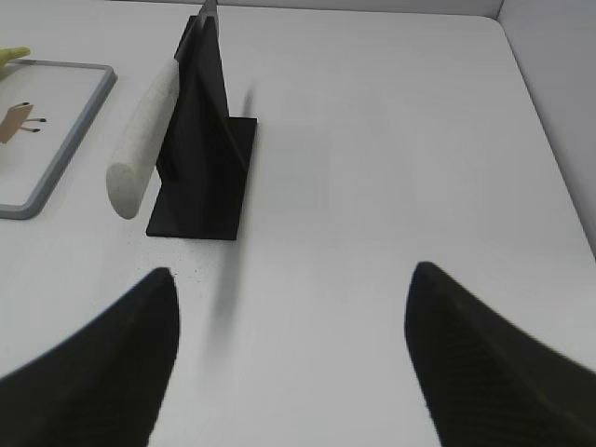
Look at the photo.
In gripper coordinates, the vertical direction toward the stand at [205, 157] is down.
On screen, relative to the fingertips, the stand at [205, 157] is higher.
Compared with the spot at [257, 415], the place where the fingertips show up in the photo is higher.
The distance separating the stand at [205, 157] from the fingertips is 0.292 m.
